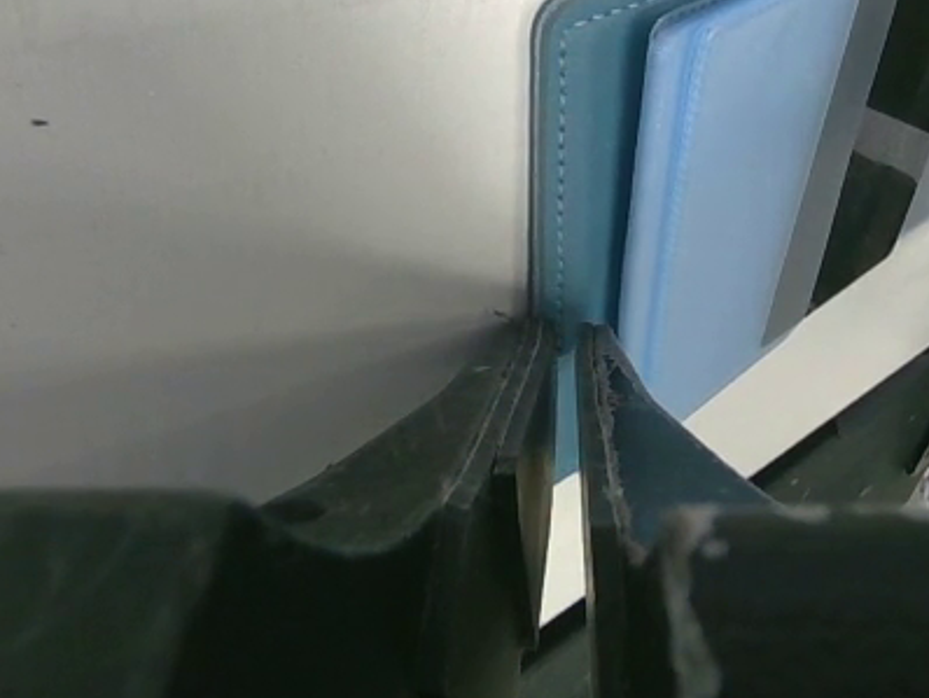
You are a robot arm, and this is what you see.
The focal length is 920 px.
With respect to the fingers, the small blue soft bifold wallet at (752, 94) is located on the right.
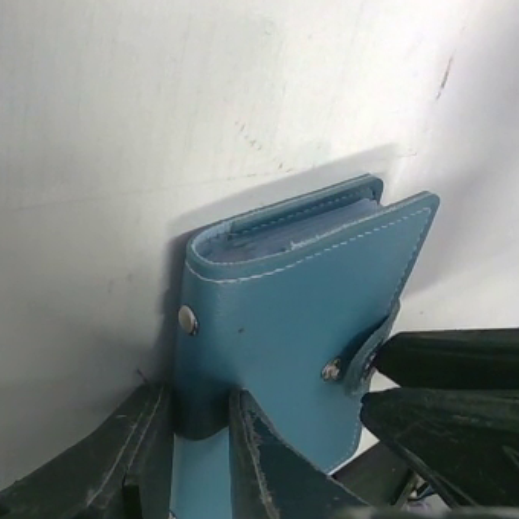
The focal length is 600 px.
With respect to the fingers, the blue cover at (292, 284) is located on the right.
